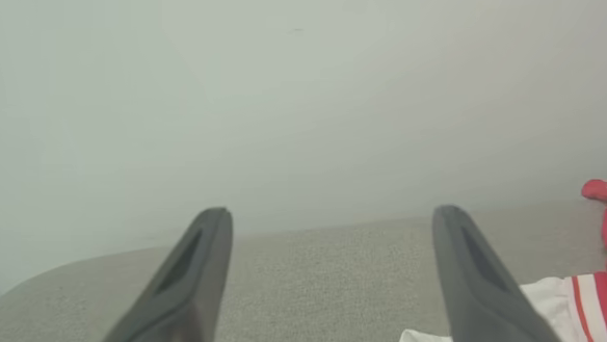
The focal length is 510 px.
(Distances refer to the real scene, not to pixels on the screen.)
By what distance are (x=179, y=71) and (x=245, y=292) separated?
32.5 cm

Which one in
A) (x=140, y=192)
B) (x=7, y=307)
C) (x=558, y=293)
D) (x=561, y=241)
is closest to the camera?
(x=558, y=293)

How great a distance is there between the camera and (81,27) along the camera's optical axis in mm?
610

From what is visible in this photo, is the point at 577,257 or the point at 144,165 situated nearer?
the point at 577,257

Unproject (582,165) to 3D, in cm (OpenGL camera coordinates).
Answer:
(35.5, 0.7, -61.5)

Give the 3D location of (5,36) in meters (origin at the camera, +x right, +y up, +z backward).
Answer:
(-0.347, 0.156, -0.622)

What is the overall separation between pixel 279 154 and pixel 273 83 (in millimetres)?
90

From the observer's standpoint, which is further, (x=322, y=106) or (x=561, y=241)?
(x=322, y=106)

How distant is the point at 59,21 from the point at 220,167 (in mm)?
247

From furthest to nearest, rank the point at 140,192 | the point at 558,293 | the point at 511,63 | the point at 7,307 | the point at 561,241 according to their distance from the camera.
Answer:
the point at 140,192 → the point at 511,63 → the point at 7,307 → the point at 561,241 → the point at 558,293

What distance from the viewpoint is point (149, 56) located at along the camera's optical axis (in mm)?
616

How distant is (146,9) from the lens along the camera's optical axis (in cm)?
59.5

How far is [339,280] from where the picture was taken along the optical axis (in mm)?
387

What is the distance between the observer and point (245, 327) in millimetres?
353

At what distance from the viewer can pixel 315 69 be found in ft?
1.97

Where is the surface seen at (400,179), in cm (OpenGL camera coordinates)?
(12.5, -1.1, -64.5)

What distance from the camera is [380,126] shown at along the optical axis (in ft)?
2.04

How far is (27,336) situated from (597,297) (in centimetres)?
41.1

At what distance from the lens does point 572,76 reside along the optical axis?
22.62 inches

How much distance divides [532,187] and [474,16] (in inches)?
9.18

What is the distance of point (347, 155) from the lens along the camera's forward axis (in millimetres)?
640

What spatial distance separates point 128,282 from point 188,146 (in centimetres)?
24.3

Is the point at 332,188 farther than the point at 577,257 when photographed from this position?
Yes
